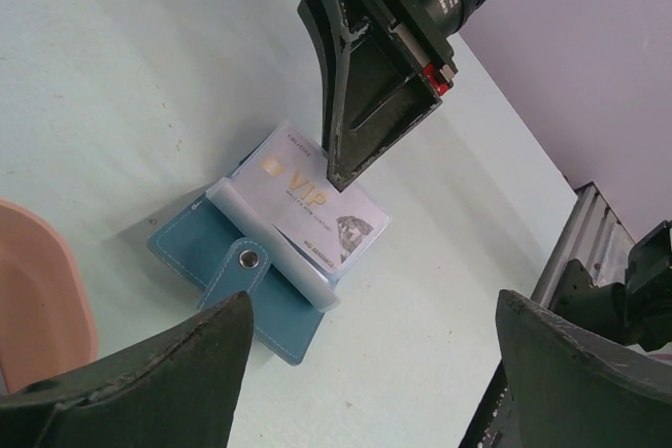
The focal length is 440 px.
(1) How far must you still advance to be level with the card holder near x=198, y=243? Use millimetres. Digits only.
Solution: 73
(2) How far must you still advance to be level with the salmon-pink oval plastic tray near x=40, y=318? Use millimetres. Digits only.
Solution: 21
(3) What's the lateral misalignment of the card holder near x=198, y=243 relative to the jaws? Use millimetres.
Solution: 96 to the left
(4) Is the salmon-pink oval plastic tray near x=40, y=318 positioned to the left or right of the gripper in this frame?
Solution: left
